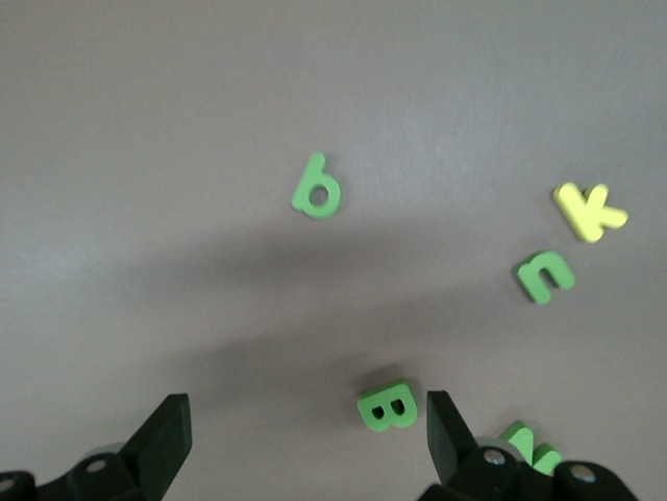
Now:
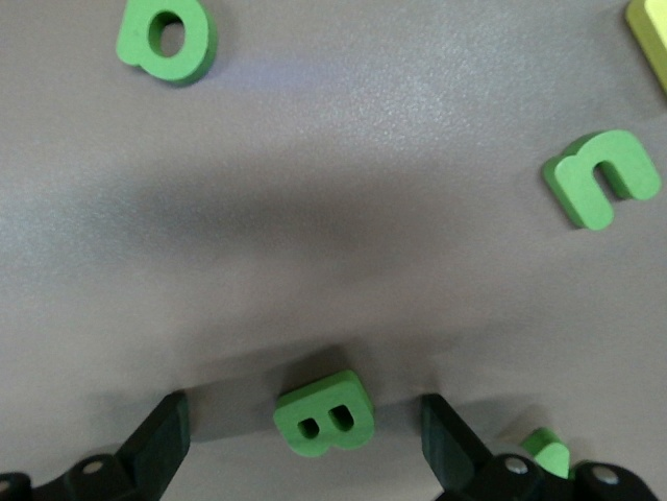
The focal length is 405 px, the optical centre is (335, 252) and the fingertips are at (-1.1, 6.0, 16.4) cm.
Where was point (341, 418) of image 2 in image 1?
[397, 407]
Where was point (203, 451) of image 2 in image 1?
[310, 425]
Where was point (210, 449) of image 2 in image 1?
[315, 424]
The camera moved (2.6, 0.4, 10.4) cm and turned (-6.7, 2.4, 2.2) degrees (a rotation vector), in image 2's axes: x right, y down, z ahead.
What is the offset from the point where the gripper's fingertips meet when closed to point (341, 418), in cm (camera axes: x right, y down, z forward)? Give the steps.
Same point in image 1: (397, 407)
Lens distortion: small
Without the rotation = (397, 407) rotated by (6.7, -2.4, -2.2) degrees = (383, 352)
Parallax in y = 352 - 418 = -66 px
Pixels from centre = 352 - 252 = 100 px
Depth = (focal length * move down - pixels from centre * move ahead) / parallax = (405 * 0.4 - 100 * 10.4) / (-66) = (162 - 1040) / (-66) = -878 / (-66) = 13.3 cm
Right of the camera = (x - centre x) * depth / focal length = (341 - 335) * 13.3 / 405 = 0.2 cm
Down from the camera = (y - centre y) * depth / focal length = (418 - 252) * 13.3 / 405 = 5.5 cm
From the fingertips = (right, down, depth) - fingertips = (0.2, 5.5, 13.3) - (-1.1, 6.0, 16.4) = (1.3, -0.5, -3.1) cm
Between the fingers? maybe
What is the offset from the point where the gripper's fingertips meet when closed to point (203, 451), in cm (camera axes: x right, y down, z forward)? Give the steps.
Same point in image 1: (310, 425)
Lens distortion: small
Without the rotation = (310, 425) rotated by (6.7, -2.4, -2.2) degrees = (300, 373)
Parallax in x = 300 - 203 = 97 px
Pixels from centre = 300 - 335 = -35 px
Depth = (focal length * move right - pixels from centre * move ahead) / parallax = (405 * 2.6 - (-35) * 10.4) / 97 = (1053 - (-364)) / 97 = 1417 / 97 = 14.6 cm
Right of the camera = (x - centre x) * depth / focal length = (203 - 335) * 14.6 / 405 = -4.8 cm
Down from the camera = (y - centre y) * depth / focal length = (451 - 252) * 14.6 / 405 = 7.2 cm
From the fingertips = (right, down, depth) - fingertips = (-4.8, 7.2, 14.6) - (-1.1, 6.0, 16.4) = (-3.7, 1.2, -1.8) cm
Between the fingers? maybe
